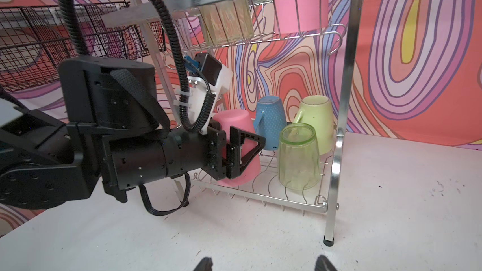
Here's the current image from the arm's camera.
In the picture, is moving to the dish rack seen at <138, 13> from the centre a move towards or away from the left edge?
towards
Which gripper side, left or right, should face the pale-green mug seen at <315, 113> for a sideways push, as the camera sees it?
right
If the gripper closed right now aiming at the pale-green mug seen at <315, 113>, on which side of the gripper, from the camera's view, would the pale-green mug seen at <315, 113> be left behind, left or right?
right
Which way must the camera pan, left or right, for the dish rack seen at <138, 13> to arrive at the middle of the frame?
left
